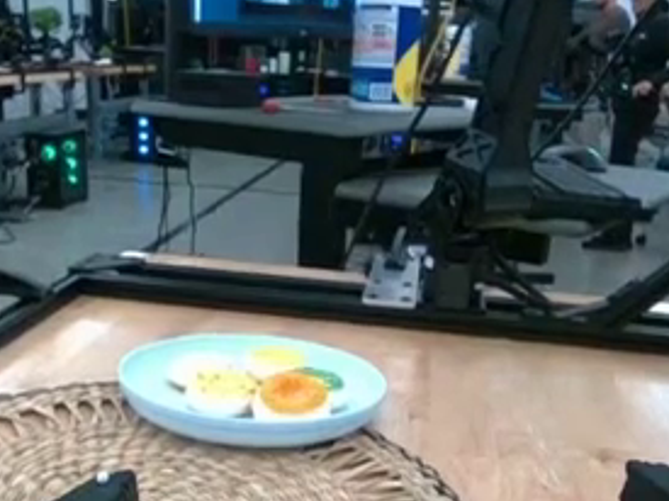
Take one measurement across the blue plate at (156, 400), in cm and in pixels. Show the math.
True size ≈ 17.2 cm
Edge pixels: (122, 391), (385, 391)
Size in the image = 385 - 122 = 263 px
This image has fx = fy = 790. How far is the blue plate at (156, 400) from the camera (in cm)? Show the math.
Distance = focal length · true size / size in the image = 790 · 17.2 / 263 = 51.7 cm
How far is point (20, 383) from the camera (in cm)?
57.2
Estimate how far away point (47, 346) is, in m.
0.642
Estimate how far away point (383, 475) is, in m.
0.471
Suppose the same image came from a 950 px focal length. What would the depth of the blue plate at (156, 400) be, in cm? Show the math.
Distance = focal length · true size / size in the image = 950 · 17.2 / 263 = 62.1 cm
